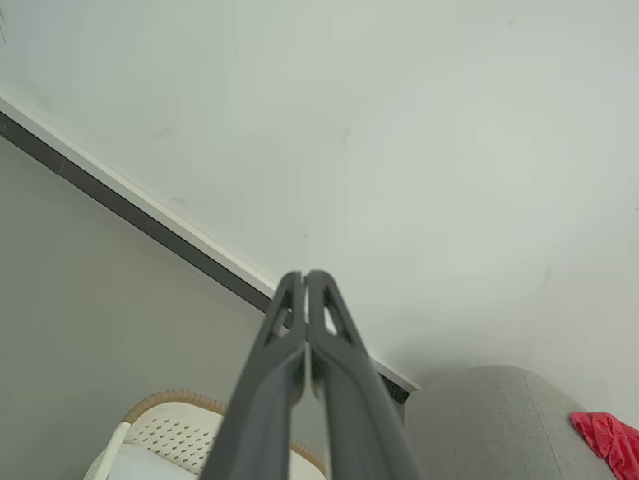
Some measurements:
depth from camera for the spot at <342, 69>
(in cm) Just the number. 55.1
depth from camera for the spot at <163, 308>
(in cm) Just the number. 64.8
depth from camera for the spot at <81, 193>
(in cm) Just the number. 66.7
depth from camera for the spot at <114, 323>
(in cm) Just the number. 57.1
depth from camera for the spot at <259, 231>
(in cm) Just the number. 70.3
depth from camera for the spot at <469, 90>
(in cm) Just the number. 55.8
